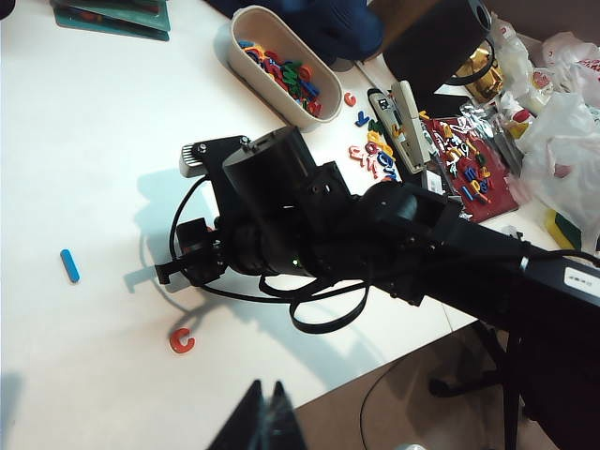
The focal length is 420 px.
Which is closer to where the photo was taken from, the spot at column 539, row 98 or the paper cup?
No paper cup in this image.

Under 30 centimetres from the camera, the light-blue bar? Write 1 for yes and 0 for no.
0

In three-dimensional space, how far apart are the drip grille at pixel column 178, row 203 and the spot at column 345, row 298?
Drip grille not visible.

